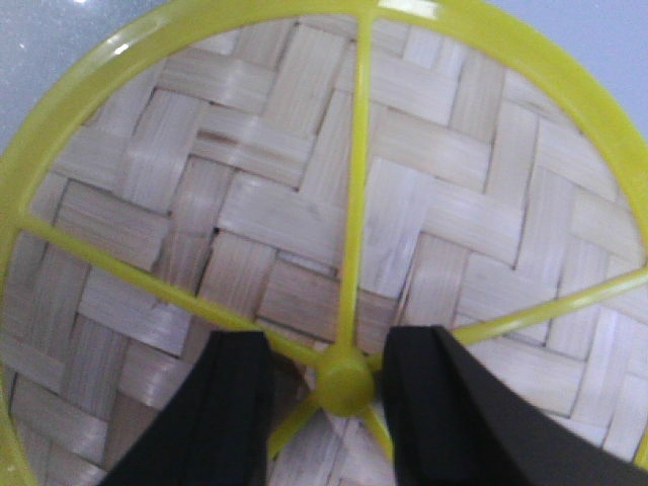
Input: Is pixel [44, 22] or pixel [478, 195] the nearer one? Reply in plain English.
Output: Pixel [478, 195], I think.
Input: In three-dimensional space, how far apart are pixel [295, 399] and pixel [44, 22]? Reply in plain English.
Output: About 5.6 inches, straight-line.
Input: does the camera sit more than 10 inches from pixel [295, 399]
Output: No
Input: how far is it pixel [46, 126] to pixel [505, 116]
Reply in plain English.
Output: Straight line: 5.1 inches.
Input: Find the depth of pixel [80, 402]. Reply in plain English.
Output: Around 5.4 inches.
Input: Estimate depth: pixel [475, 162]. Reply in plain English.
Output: It's about 5.4 inches away.
